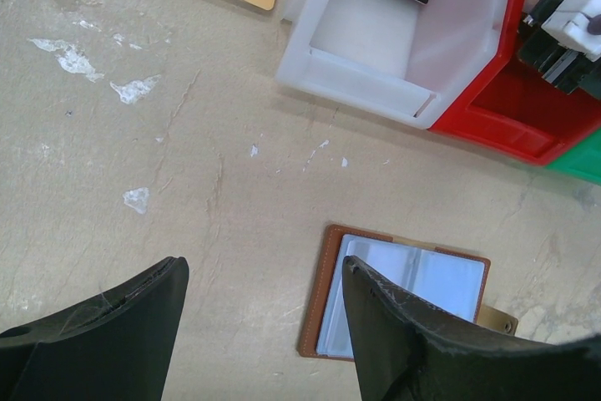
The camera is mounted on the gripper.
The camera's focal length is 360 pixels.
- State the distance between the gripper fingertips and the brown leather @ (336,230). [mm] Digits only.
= 135
